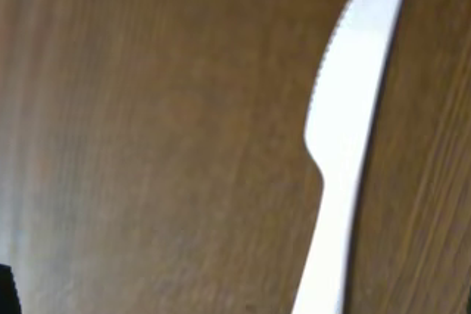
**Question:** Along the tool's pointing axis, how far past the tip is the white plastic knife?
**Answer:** 0.09 m in the pointing direction.

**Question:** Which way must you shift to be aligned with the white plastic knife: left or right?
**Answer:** Right, judging by the image.

